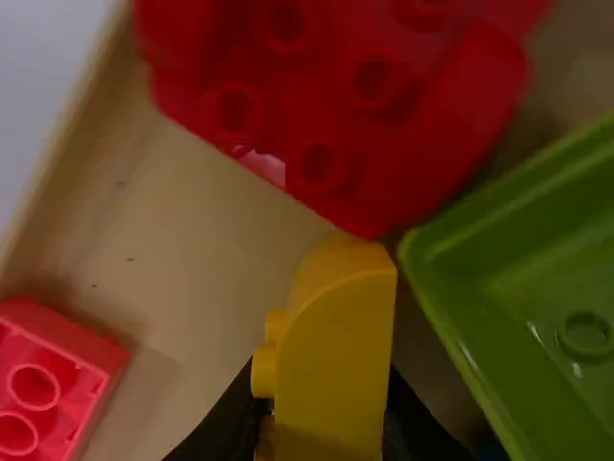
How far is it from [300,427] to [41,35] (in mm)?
101

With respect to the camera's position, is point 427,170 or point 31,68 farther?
point 31,68

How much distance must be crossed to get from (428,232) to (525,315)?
0.125ft

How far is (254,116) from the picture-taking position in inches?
2.62

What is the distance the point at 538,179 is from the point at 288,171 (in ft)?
0.175

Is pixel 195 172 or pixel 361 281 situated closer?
pixel 361 281

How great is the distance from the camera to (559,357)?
9.3cm

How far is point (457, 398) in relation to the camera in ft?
0.334

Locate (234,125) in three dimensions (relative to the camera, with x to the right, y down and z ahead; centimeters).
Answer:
(-1.5, -2.0, 6.8)

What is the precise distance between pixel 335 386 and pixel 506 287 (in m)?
0.053

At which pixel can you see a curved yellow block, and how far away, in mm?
(336, 356), 65 mm

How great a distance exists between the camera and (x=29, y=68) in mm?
86

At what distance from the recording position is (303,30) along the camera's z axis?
0.207 ft

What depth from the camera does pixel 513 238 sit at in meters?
0.086

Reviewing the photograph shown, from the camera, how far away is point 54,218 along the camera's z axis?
9.0 cm

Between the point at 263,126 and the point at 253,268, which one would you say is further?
the point at 253,268

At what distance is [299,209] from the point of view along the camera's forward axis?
0.297 feet

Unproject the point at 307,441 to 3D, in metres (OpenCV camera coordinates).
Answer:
(-0.001, 0.038, 0.068)
